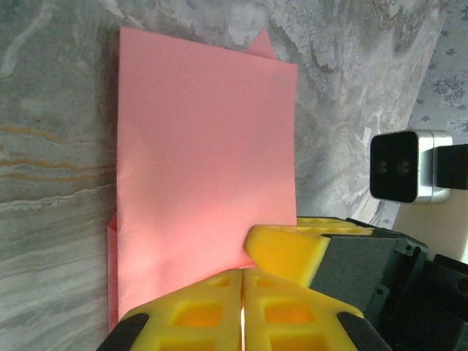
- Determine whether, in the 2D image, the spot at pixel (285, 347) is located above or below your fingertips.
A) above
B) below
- B) below
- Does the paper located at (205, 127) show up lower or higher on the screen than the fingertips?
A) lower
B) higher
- B) higher
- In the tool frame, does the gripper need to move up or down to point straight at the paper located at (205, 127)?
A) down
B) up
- B) up
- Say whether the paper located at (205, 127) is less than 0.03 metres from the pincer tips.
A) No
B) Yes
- A) No
